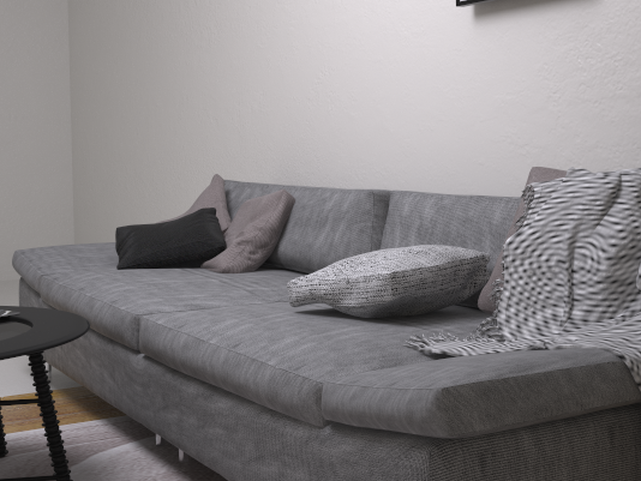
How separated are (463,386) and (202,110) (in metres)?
3.97

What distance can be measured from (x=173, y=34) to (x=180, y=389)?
3.45 m

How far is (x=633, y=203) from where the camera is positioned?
231cm

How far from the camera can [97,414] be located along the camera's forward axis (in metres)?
3.68

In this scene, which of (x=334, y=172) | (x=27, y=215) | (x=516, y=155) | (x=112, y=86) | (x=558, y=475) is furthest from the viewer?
(x=27, y=215)

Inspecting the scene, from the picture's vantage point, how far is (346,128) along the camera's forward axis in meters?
4.26

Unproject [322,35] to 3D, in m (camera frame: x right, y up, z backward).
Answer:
(0.01, 0.85, -4.38)

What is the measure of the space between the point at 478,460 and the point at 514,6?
185cm

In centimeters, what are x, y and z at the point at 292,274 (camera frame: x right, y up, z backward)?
(-10, -12, -384)

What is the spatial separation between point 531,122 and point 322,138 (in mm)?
1343

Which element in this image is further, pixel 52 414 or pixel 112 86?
pixel 112 86

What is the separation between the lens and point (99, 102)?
7116mm

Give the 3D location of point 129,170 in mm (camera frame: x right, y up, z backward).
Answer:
(-1193, 436, -6646)

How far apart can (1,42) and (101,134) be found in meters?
1.09

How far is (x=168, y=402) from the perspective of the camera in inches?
114

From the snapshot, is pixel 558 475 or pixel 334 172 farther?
pixel 334 172

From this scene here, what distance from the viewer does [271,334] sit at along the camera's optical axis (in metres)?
2.57

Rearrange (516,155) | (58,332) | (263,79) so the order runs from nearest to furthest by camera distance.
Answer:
(58,332)
(516,155)
(263,79)

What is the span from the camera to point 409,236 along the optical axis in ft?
10.7

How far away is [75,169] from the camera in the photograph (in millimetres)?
7696

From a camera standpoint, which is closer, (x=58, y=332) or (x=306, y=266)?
(x=58, y=332)

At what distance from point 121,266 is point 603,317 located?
6.93ft

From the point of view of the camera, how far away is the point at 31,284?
410cm
